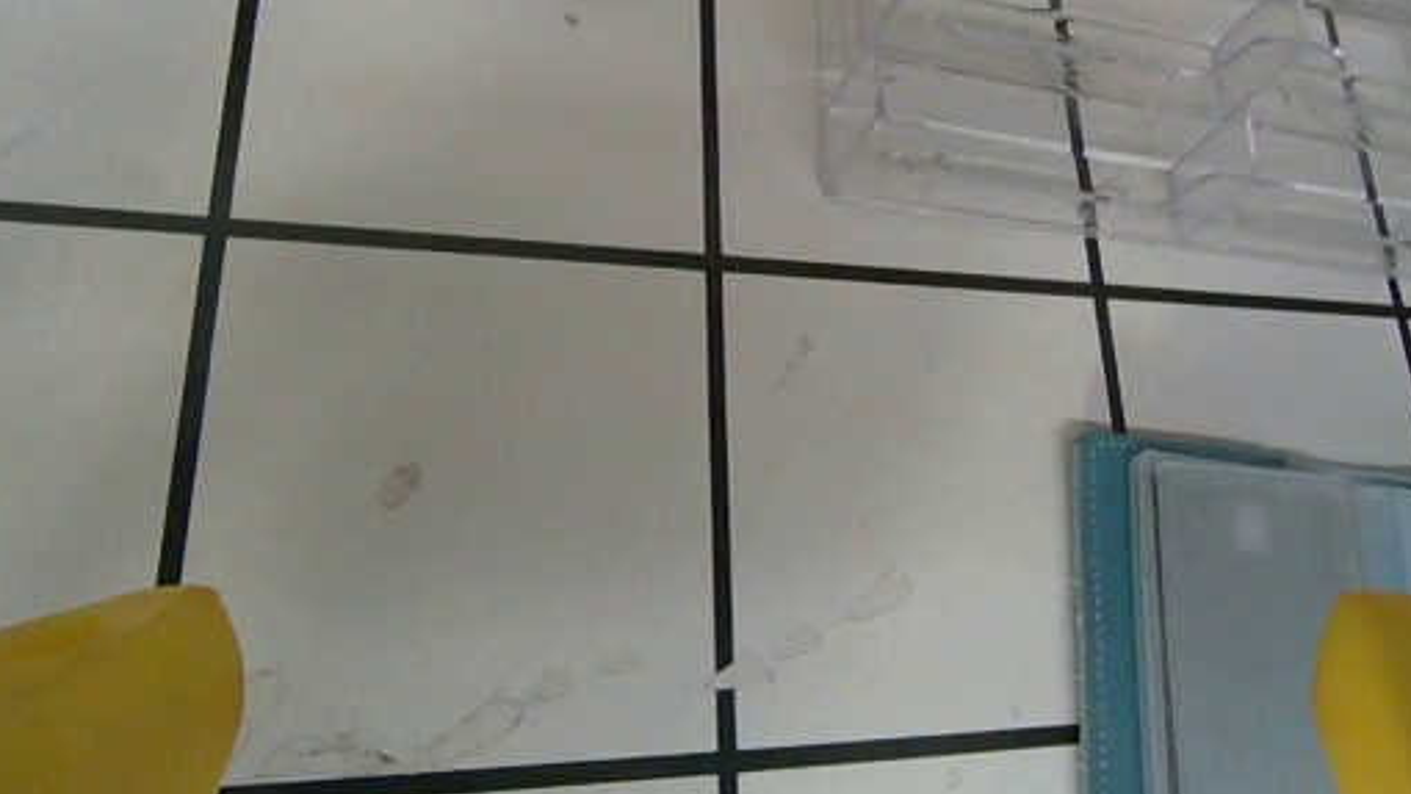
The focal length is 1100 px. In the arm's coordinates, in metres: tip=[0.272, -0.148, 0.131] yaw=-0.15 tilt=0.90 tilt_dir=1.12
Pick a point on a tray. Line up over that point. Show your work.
Tray: at (1179, 103)
Where the gripper would land: (536, 668)
Offset right in the image ≈ 0.163 m
Offset up in the image ≈ 0.147 m
Image right, in the arm's axes = (cos(yaw), sin(yaw)) = (cos(-0.15), sin(-0.15)) = (0.989, -0.149)
Image up, in the arm's axes = (-sin(yaw), cos(yaw)) = (0.149, 0.989)
Move = offset right * image right + offset up * image up = 0.163 * (0.989, -0.149) + 0.147 * (0.149, 0.989) = (0.183, 0.121) m
Target = tip + move = (0.272, -0.148) + (0.183, 0.121) = (0.455, -0.027) m
Distance to move = sqrt(0.183^2 + 0.121^2) = 0.219 m
Lined up before moving (within 0.02 m)? 0.219 >= 0.02, so no
